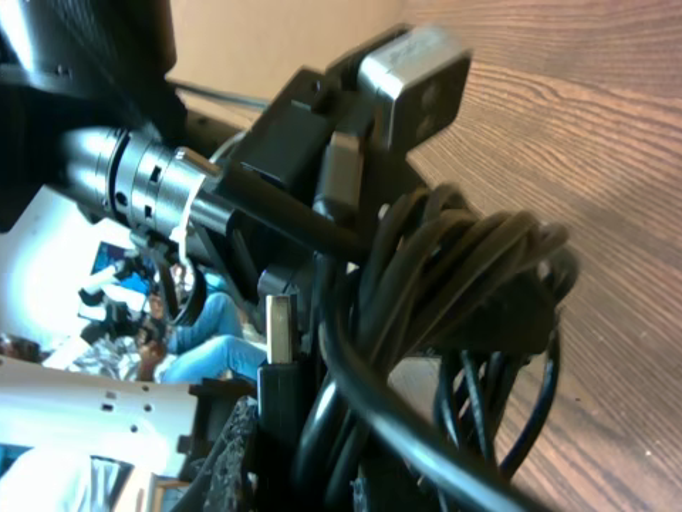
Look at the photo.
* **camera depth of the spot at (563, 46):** 40 centimeters
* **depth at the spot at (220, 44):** 77 centimeters
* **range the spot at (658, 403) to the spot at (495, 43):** 40 centimeters
